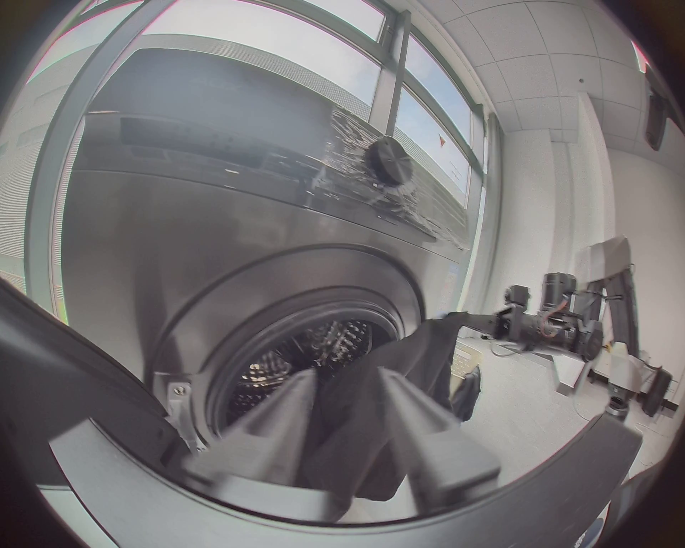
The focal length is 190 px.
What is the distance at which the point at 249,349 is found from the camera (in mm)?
159

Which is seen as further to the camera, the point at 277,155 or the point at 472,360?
the point at 472,360

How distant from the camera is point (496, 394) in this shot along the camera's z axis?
2.851 feet

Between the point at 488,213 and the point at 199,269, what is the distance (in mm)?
2520

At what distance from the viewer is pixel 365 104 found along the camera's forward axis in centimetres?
83.9

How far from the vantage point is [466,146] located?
145.9 centimetres

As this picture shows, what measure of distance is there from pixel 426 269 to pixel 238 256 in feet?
0.879

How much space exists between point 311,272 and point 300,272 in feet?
0.038

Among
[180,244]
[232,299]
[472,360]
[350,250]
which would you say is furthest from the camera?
[472,360]

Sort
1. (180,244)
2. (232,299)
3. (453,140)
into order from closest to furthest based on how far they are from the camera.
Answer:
(180,244) → (232,299) → (453,140)

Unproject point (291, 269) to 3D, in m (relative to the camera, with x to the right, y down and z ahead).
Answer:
(-0.046, -0.005, 0.167)

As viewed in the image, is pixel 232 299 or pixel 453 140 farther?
pixel 453 140

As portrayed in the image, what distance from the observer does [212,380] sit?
0.471 feet

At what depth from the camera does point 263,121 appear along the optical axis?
108 millimetres

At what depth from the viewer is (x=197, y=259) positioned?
0.378 feet

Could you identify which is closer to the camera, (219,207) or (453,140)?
(219,207)

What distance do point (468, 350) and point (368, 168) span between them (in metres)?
1.035

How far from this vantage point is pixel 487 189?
5.615ft

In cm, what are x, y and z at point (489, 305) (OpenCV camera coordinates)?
(179.0, 38.3, 186.4)

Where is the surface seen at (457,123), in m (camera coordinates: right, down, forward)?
(1.174, -1.541, 1.358)

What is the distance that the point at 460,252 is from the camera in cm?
35.8

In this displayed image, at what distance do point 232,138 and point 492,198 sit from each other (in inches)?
100.86

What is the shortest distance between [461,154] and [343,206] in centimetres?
225.7
